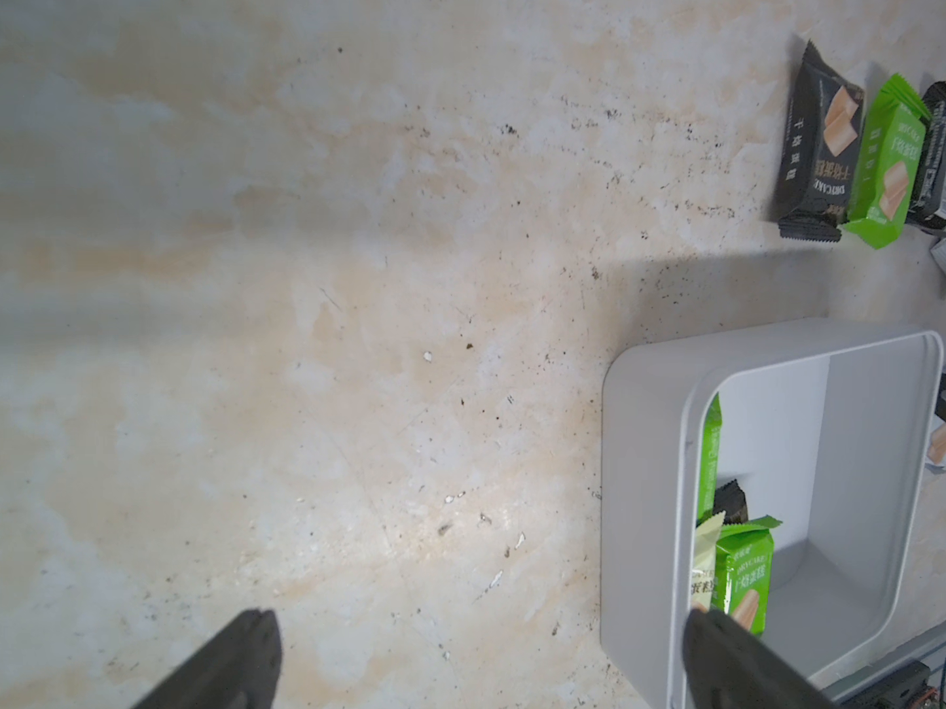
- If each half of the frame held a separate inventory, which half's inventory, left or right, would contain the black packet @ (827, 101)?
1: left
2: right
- 2
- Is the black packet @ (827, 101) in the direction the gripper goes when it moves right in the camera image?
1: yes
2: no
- 1
